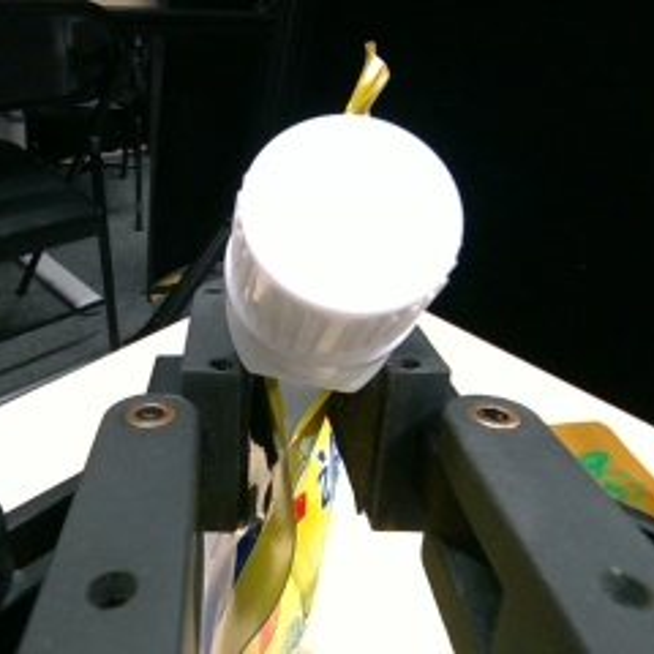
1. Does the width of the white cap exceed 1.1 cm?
Yes.
